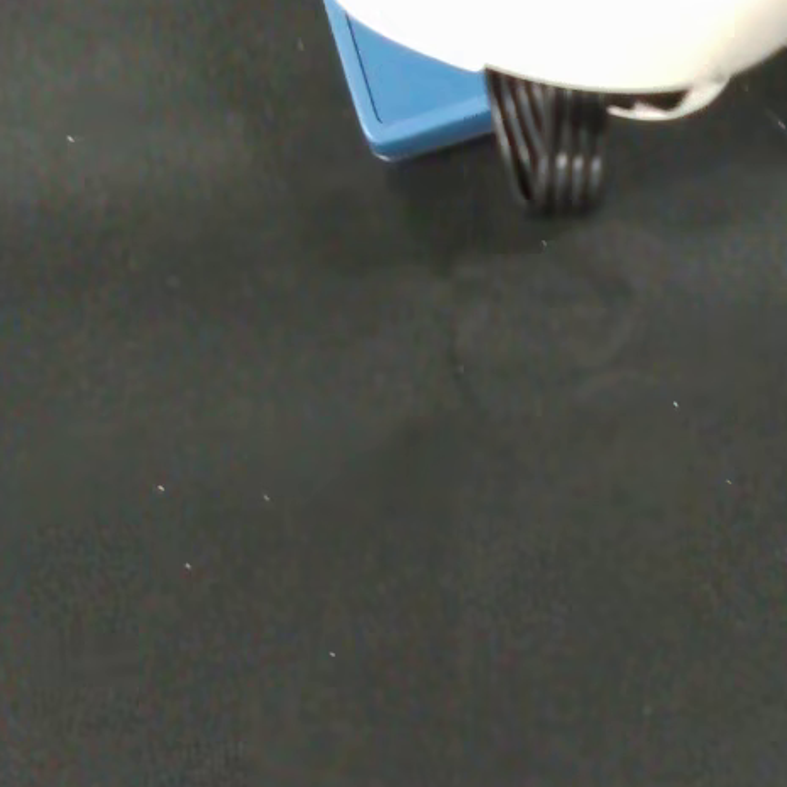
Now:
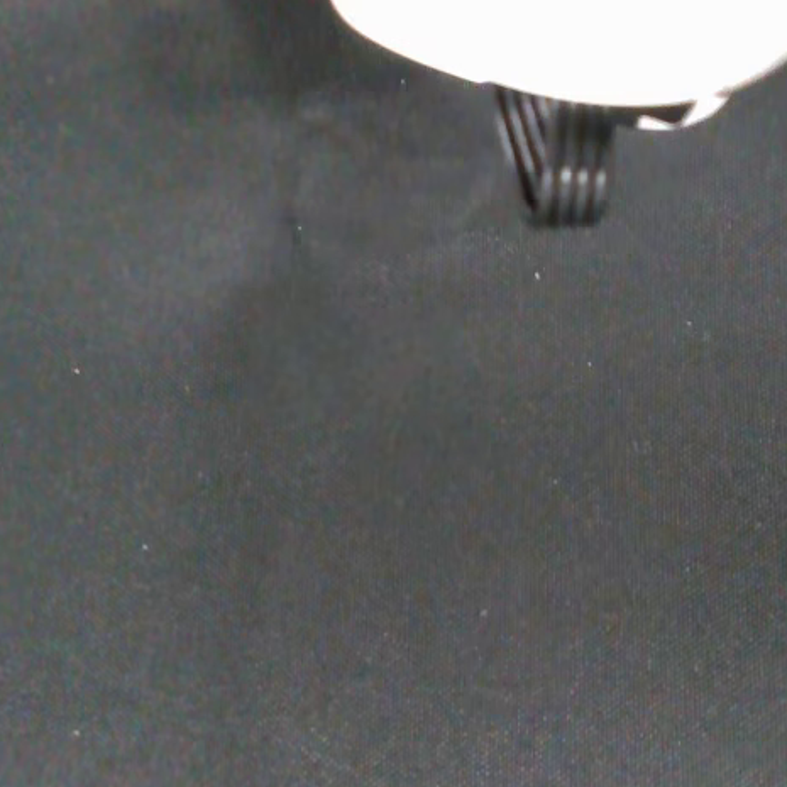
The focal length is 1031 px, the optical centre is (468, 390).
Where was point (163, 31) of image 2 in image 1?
[334, 209]
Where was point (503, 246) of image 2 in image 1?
[643, 378]
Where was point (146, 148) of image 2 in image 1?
[324, 307]
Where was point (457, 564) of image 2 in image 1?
[626, 662]
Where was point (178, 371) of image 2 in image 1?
[362, 497]
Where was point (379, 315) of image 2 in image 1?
[538, 442]
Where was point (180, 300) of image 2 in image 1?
[360, 435]
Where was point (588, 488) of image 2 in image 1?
[739, 589]
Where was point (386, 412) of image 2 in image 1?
[550, 526]
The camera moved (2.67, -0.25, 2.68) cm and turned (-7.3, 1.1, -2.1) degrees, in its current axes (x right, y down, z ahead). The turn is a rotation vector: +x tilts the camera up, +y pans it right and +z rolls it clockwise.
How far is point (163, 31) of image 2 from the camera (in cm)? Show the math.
Match in image 1: (334, 209)
Lens distortion: small
With the camera's turn undone = (334, 209) rotated by (7.3, -1.1, 2.1) degrees = (319, 64)
Disparity in x = 319 − 163 = 156 px
Pixels from centre = 319 − 468 = -149 px
Depth = (focal length × move right − pixels from centre × move ahead) / disparity = (1031 × 2.67 − (-149) × 2.68) / 156 = (2752.77 − (-399.32)) / 156 = 3152.09 / 156 = 20.2 cm
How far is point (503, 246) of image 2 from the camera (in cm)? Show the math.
Match in image 1: (643, 378)
Lens distortion: small
With the camera's turn undone = (643, 378) rotated by (7.3, -1.1, 2.1) degrees = (627, 252)
Disparity in x = 627 − 503 = 124 px
Pixels from centre = 627 − 468 = 159 px
Depth = (focal length × move right − pixels from centre × move ahead) / disparity = (1031 × 2.67 − 159 × 2.68) / 124 = (2752.77 − 426.12) / 124 = 2326.65 / 124 = 18.8 cm
